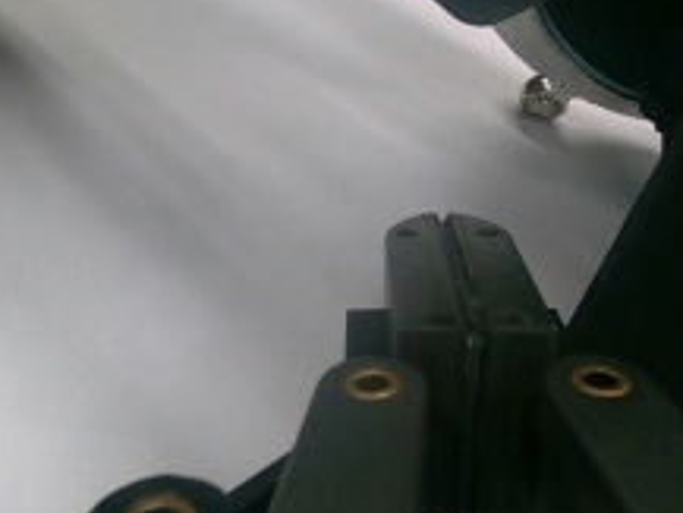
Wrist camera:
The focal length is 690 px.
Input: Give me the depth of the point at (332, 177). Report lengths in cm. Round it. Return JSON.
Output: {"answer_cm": 16}
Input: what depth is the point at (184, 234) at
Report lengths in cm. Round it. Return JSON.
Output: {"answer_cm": 14}
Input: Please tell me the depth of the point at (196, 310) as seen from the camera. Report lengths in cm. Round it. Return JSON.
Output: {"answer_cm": 13}
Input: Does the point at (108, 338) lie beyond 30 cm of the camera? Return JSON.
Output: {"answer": false}
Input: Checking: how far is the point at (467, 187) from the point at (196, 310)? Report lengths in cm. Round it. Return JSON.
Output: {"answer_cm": 7}
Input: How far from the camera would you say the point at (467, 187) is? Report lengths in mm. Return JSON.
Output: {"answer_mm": 158}
